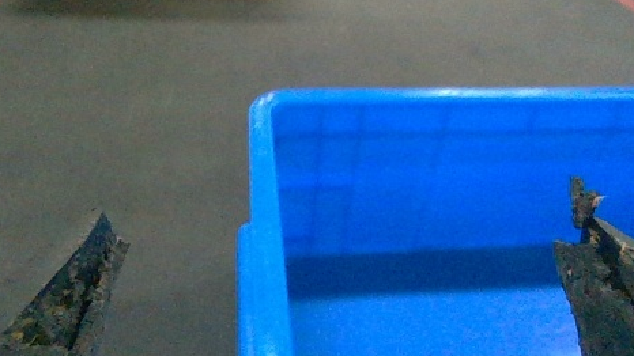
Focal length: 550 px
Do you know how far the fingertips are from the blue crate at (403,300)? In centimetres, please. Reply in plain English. Around 36.9 centimeters, I'd say.
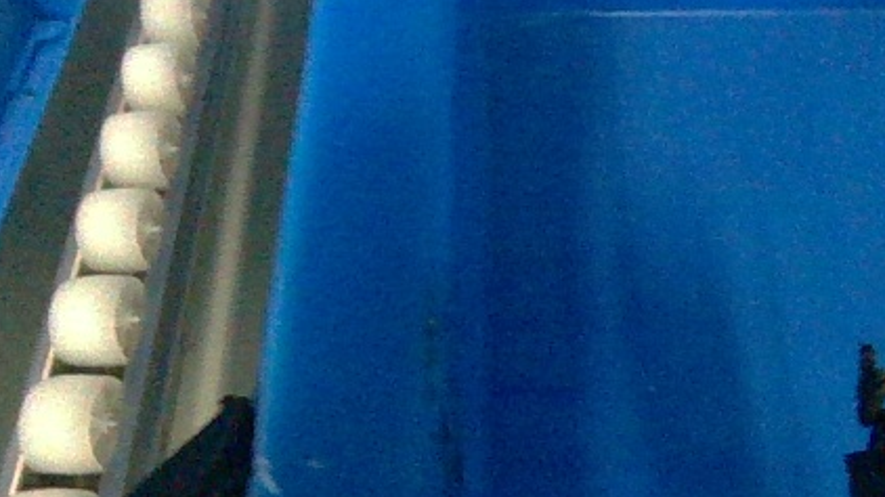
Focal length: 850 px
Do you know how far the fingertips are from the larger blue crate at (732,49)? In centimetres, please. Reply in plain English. Around 22.4 centimeters, I'd say.
